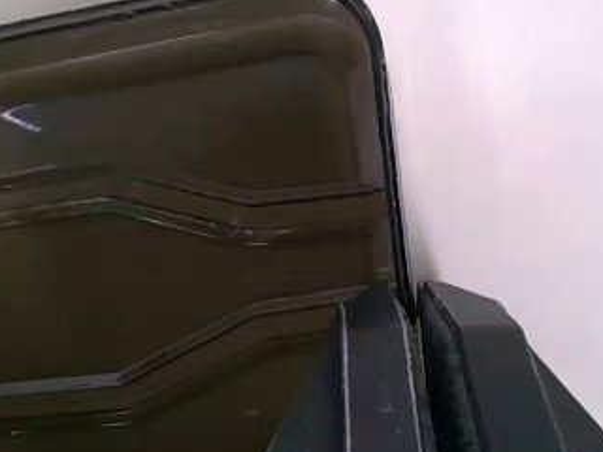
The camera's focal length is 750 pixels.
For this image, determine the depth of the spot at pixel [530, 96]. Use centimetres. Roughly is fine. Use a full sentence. The spot at pixel [530, 96] has a depth from the camera of 11 cm.
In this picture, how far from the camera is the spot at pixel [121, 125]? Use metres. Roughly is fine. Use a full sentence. The z-distance from the camera to the spot at pixel [121, 125] is 0.11 m.
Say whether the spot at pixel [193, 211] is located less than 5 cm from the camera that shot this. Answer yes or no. no
